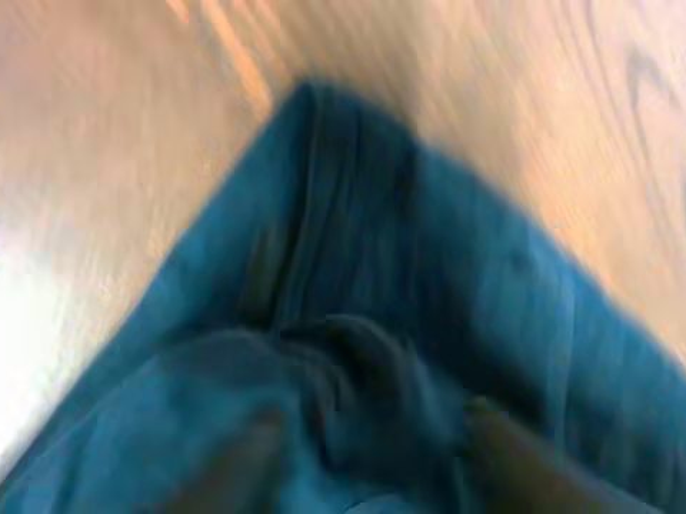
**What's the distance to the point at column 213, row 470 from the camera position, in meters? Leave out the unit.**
0.069

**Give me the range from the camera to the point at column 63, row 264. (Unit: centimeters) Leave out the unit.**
16.7

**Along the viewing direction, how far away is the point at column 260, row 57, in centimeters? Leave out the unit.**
19.5

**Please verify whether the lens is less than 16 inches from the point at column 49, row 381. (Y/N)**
Y

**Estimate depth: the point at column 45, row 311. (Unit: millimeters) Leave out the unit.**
164

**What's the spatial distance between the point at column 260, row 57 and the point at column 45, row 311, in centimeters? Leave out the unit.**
12.6

